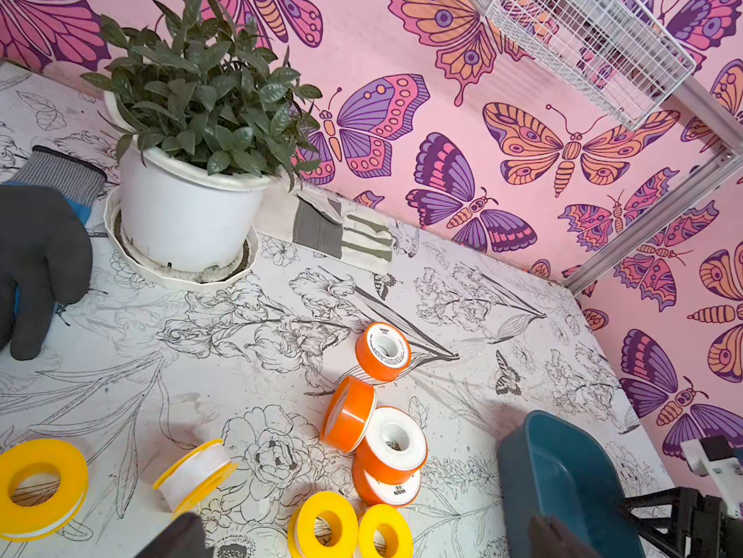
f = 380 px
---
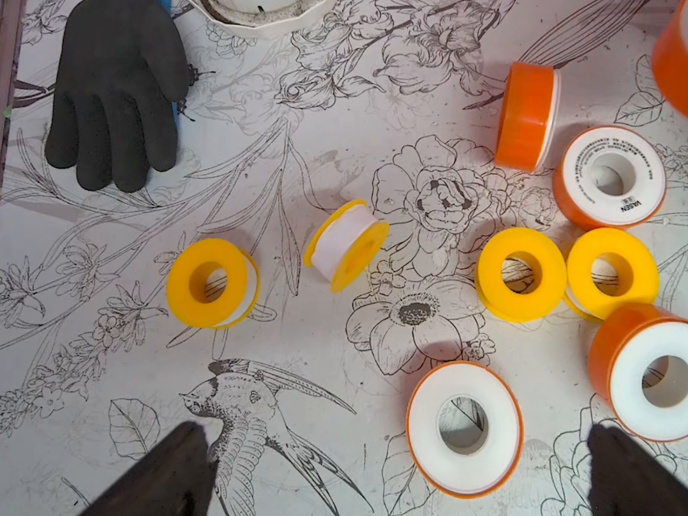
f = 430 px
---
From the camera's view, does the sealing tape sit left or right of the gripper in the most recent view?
Right

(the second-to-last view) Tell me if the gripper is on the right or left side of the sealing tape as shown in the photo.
Right

